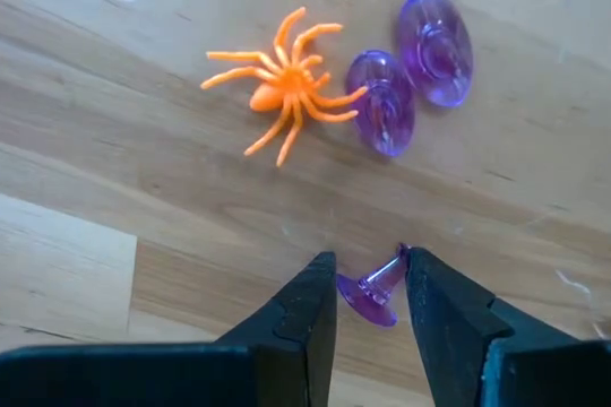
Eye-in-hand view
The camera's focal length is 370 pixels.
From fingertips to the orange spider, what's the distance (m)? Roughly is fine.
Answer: About 0.06 metres
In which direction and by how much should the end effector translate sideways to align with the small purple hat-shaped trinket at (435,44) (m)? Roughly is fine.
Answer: Right: 0.01 metres
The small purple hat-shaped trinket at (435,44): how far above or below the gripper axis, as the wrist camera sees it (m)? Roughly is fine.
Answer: Up: 0.06 metres
